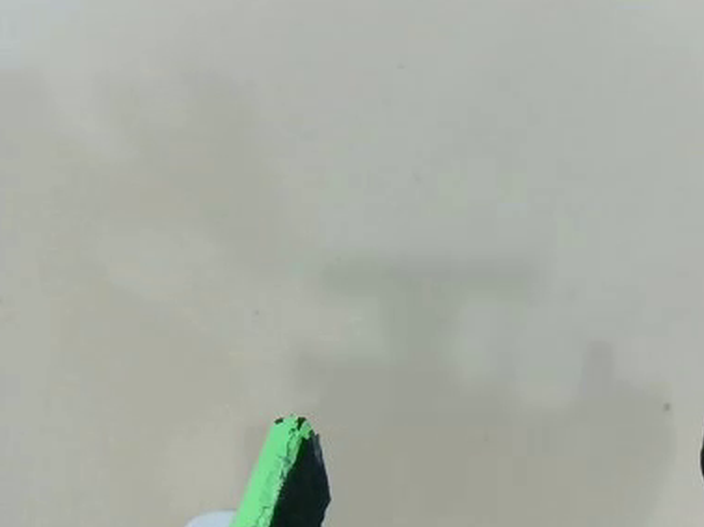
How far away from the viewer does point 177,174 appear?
0.830 ft

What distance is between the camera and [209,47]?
257mm

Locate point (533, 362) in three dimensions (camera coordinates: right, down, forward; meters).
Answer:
(0.066, 0.036, 0.239)

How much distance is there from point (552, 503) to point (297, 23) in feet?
0.690

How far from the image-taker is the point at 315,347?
9.62 inches

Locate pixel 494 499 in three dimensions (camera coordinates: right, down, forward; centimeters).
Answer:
(5.1, 8.8, 23.6)

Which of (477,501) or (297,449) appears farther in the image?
(477,501)

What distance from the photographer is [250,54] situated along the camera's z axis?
25.6 cm

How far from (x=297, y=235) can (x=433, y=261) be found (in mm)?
51

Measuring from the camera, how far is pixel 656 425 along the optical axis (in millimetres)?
235

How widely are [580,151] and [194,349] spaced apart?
0.538 ft

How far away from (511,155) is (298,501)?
16.6cm

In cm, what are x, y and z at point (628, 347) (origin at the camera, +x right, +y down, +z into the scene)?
(10.4, 3.2, 23.8)

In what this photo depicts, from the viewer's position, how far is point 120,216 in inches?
9.95

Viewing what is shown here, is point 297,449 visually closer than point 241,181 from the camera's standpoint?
Yes

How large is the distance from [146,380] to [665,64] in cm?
24.1

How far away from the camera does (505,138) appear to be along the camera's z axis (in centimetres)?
24.7

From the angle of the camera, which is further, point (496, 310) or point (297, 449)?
point (496, 310)

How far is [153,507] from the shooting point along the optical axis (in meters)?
0.242

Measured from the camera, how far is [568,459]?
9.27 inches

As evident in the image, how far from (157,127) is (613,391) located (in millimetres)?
203
